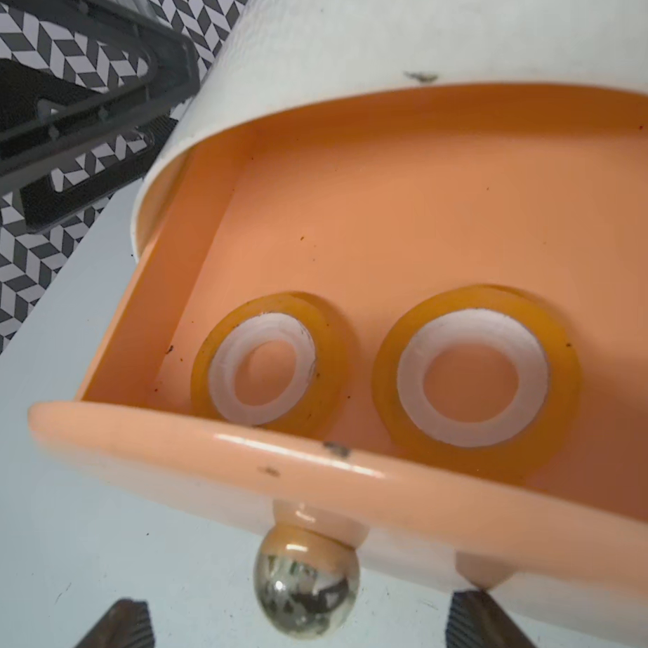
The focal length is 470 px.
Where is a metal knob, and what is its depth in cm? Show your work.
Location: (306, 573)
Edges: (254, 567), (353, 602)
Span in the image = sqrt((353 - 254)^2 + (602 - 567)^2) = 105 px
Real span: about 1.9 cm
Depth = focal length * real span / span in the image = 470 * 1.9 / 105 = 8.5 cm
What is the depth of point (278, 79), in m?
0.110
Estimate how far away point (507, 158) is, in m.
0.151
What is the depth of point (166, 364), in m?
0.172
